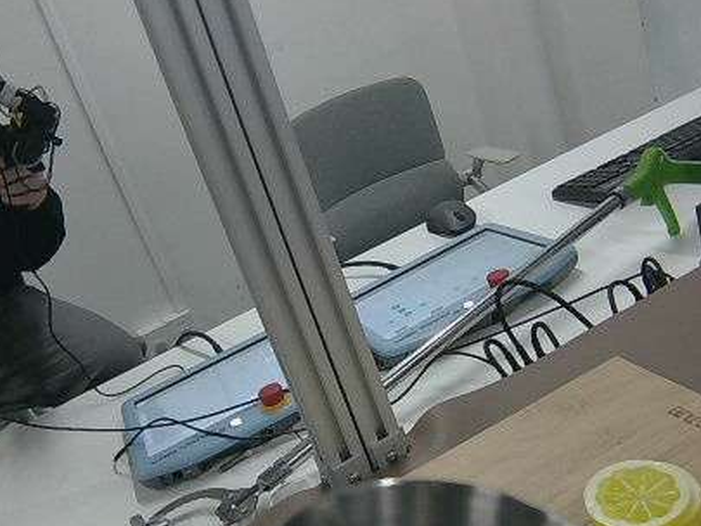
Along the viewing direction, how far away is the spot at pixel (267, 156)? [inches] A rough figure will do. Roughly 20 in from the viewpoint.
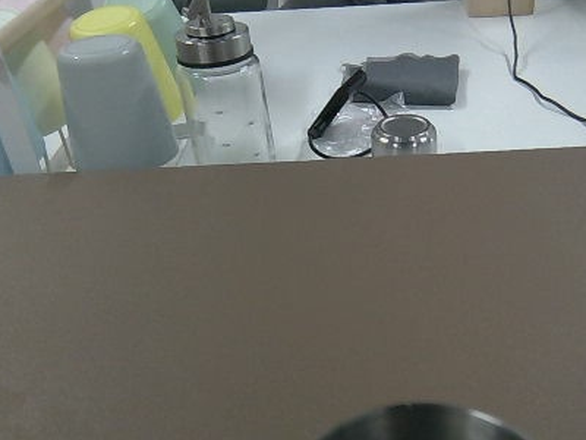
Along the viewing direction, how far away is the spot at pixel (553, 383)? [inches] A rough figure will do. Roughly 10 in from the viewpoint.
